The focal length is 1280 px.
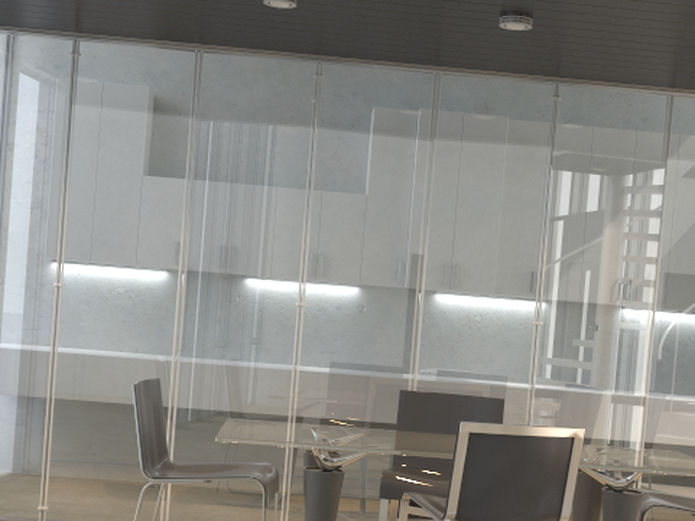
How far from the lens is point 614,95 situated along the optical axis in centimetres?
726

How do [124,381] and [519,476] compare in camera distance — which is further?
[124,381]

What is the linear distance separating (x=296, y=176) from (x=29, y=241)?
1508 millimetres

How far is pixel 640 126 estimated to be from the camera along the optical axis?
23.9 ft

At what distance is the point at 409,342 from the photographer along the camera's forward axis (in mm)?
7199

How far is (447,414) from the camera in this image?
659 centimetres

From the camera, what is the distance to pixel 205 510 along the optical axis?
711 centimetres

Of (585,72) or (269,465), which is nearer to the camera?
(269,465)

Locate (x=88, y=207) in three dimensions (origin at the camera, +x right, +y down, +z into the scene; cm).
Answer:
(-142, -29, 712)

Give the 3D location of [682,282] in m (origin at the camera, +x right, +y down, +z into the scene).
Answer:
(1.91, 0.12, 7.26)

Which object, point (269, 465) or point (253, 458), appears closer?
point (269, 465)

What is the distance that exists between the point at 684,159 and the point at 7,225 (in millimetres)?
3795

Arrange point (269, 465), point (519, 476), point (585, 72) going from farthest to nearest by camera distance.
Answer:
point (585, 72) → point (269, 465) → point (519, 476)

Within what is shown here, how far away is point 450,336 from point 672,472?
6.63 ft

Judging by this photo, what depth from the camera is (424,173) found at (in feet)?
23.7

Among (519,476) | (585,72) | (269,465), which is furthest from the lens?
(585,72)

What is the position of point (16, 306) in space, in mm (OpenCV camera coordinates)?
(-1817, 258, 7095)

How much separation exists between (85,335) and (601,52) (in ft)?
10.3

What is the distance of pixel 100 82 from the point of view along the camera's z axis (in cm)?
715

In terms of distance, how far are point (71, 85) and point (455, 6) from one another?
242 centimetres

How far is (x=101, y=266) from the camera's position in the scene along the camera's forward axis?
280 inches

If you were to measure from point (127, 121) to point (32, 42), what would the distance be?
665 mm

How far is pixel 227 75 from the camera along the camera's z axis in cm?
720
